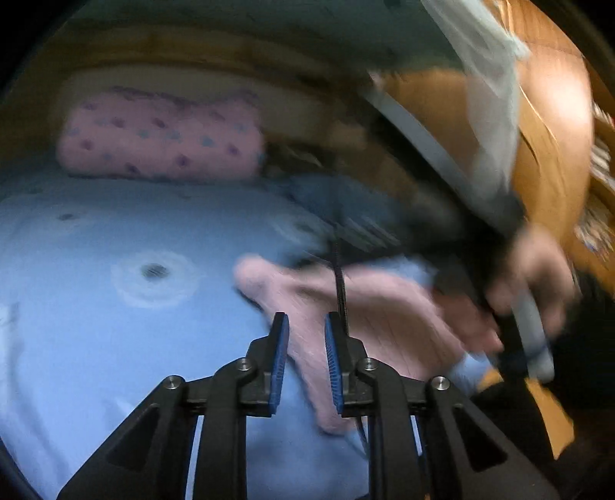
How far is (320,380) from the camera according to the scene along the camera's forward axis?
0.561 ft

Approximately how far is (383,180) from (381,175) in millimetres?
27

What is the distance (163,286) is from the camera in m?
0.249

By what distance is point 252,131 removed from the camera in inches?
29.69

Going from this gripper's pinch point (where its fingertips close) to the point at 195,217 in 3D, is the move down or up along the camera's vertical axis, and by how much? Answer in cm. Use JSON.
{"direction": "up", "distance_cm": 12.3}

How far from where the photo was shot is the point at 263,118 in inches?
48.54

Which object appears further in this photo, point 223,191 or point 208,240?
point 223,191

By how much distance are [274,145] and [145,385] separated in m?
1.391

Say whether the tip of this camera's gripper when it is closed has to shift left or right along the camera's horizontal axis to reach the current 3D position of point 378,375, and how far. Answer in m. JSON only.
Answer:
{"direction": "right", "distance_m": 0.025}

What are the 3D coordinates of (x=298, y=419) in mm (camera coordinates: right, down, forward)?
(-7, 131, 159)

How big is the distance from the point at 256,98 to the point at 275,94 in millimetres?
462

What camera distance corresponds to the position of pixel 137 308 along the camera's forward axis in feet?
0.665

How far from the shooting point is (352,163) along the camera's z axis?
122.2cm

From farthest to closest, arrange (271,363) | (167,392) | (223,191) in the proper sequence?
(223,191) → (271,363) → (167,392)

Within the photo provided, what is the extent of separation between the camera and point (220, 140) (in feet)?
2.291

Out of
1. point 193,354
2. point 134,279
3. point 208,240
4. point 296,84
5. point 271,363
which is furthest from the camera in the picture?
point 296,84

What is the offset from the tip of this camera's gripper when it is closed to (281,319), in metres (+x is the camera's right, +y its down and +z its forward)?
(-0.012, -0.004, -0.017)

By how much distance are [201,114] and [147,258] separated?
652mm

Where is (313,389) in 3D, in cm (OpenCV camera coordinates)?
(0.5, 10.5, 16.8)

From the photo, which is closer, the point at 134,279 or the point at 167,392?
the point at 167,392

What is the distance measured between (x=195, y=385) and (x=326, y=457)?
0.436ft

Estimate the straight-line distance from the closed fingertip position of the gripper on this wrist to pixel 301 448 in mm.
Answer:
108

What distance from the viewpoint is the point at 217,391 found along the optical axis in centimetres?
6.2

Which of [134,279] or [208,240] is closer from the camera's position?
[134,279]

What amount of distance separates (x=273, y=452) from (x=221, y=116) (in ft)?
2.985

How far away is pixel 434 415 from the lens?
0.175 feet

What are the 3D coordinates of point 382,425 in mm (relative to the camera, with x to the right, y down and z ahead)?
(20, 45, 49)
